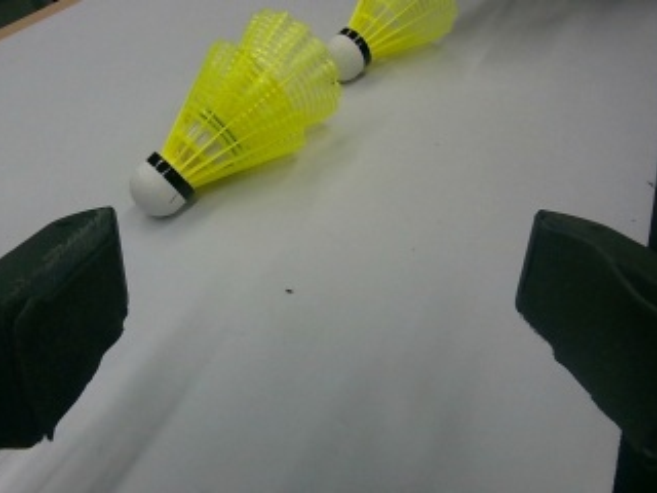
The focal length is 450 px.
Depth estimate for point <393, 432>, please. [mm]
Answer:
139
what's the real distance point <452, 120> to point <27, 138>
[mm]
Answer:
260
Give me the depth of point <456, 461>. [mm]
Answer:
133
